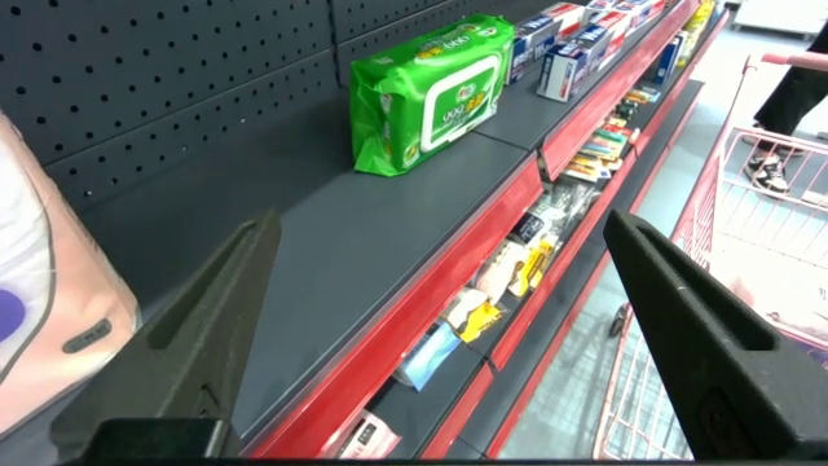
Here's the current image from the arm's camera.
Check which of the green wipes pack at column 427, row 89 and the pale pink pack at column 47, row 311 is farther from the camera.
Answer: The green wipes pack
